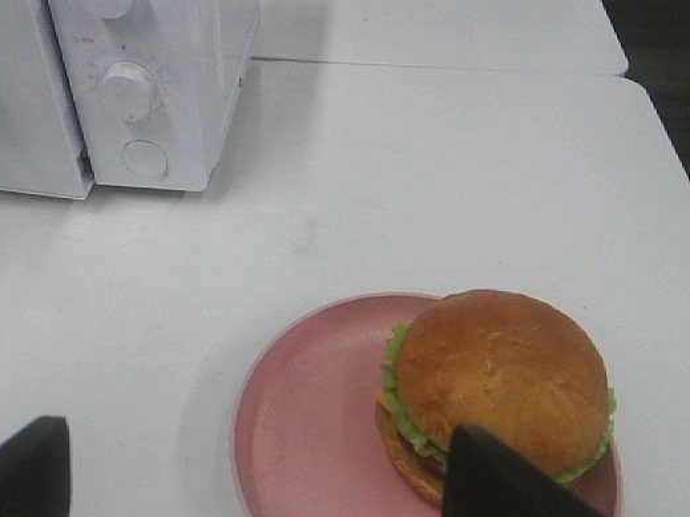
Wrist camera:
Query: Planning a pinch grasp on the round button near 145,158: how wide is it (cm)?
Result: 3.6cm.
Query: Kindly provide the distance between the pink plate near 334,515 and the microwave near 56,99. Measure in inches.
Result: 13.7in.
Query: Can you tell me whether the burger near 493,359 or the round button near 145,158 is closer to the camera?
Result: The burger.
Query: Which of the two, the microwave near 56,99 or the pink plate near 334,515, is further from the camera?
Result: The microwave.
